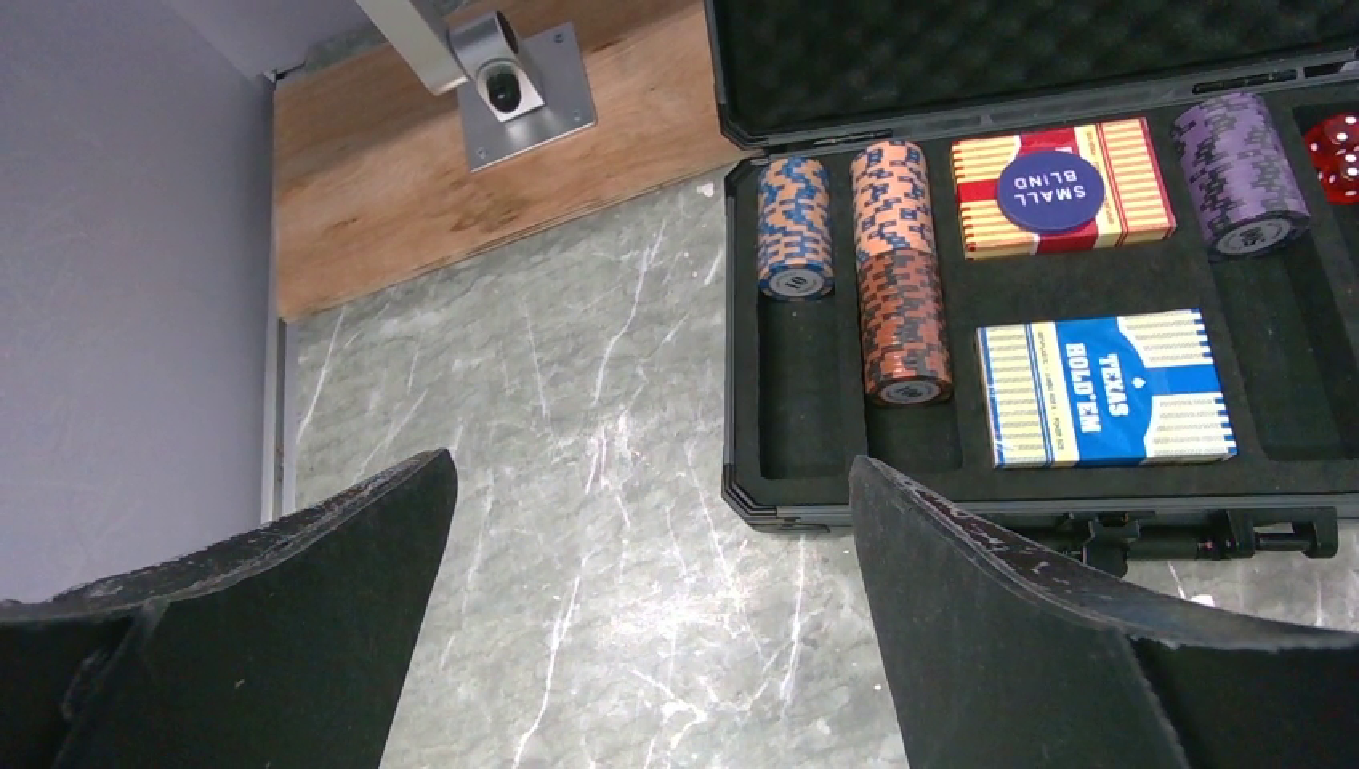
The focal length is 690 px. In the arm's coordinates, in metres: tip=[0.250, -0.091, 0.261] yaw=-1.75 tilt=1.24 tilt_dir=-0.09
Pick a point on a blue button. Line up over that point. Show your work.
Blue button: at (1050, 185)
Spot straight below the gripper: (771, 572)
Error right in the image ≈ 0.148 m
Error up in the image ≈ 0.173 m
Image right, in the arm's axes = (cos(yaw), sin(yaw)) = (cos(-1.75), sin(-1.75)) = (-0.178, -0.984)
Image up, in the arm's axes = (-sin(yaw), cos(yaw)) = (0.984, -0.178)
Move = error right × image right + error up × image up = 0.148 × (-0.178, -0.984) + 0.173 × (0.984, -0.178) = (0.144, -0.176) m
Target = tip + move = (0.250, -0.091) + (0.144, -0.176) = (0.394, -0.267) m
Length of the move = √(0.144² + (-0.176)²) = 0.227 m
Lined up before moving (within 0.02 m)? 0.227 ≥ 0.02, so no
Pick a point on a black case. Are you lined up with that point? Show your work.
Black case: at (931, 72)
Spot straight below the gripper: (771, 572)
Error right in the image ≈ 0.104 m
Error up in the image ≈ 0.259 m
Image right, in the arm's axes = (cos(yaw), sin(yaw)) = (cos(-1.75), sin(-1.75)) = (-0.178, -0.984)
Image up, in the arm's axes = (-sin(yaw), cos(yaw)) = (0.984, -0.178)
Move = error right × image right + error up × image up = 0.104 × (-0.178, -0.984) + 0.259 × (0.984, -0.178) = (0.236, -0.148) m
Target = tip + move = (0.250, -0.091) + (0.236, -0.148) = (0.486, -0.239) m
Length of the move = √(0.236² + (-0.148)²) = 0.279 m
Lined up (within 0.02 m)? 0.279 ≥ 0.02, so no
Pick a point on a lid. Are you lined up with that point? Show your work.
Lid: at (832, 64)
Spot straight below the gripper: (771, 572)
Error right in the image ≈ 0.051 m
Error up in the image ≈ 0.269 m
Image right, in the arm's axes = (cos(yaw), sin(yaw)) = (cos(-1.75), sin(-1.75)) = (-0.178, -0.984)
Image up, in the arm's axes = (-sin(yaw), cos(yaw)) = (0.984, -0.178)
Move = error right × image right + error up × image up = 0.051 × (-0.178, -0.984) + 0.269 × (0.984, -0.178) = (0.256, -0.098) m
Target = tip + move = (0.250, -0.091) + (0.256, -0.098) = (0.506, -0.189) m
Length of the move = √(0.256² + (-0.098)²) = 0.274 m
Lined up (within 0.02 m)? 0.274 ≥ 0.02, so no
